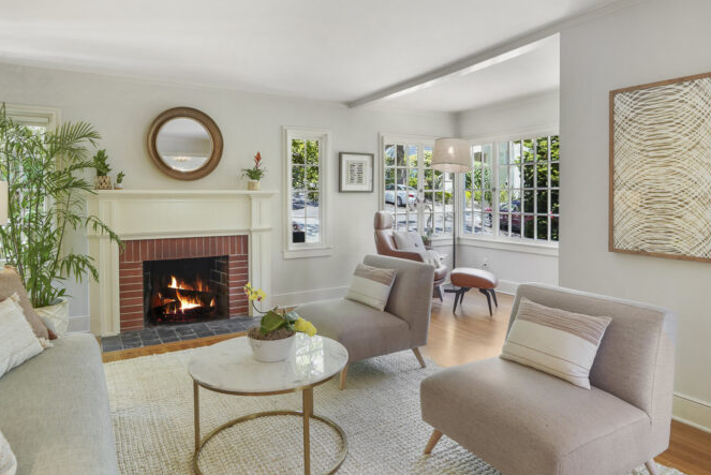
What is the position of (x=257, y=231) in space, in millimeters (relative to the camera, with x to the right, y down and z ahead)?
(-1024, -85, 5264)

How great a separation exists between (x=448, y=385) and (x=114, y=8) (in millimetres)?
2834

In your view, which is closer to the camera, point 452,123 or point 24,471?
point 24,471

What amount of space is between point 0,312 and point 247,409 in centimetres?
133

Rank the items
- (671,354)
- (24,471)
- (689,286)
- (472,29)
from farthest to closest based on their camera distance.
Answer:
(472,29)
(689,286)
(671,354)
(24,471)

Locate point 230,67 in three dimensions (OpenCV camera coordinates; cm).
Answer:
(-110, -150, 424)

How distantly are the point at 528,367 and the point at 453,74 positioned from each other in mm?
2748

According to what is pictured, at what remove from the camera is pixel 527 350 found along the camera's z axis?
7.59ft

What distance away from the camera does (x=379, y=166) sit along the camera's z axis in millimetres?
6214

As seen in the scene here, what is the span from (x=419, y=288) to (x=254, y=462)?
1.52m

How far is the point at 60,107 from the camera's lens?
4365mm

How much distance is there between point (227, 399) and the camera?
10.0 feet

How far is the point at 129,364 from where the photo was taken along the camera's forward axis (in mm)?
3759

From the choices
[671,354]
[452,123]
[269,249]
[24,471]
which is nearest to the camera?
[24,471]

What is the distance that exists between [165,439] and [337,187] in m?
3.75

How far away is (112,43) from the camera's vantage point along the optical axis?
3.57 m

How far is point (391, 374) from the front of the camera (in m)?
3.41

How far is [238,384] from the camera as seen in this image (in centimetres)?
216

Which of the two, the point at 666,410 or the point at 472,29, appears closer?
the point at 666,410

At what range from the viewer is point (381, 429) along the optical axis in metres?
2.69

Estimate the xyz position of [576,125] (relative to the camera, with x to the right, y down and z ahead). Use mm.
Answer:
(1420, -721, 3100)

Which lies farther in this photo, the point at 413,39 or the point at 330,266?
the point at 330,266

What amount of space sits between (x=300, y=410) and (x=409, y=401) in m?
0.63
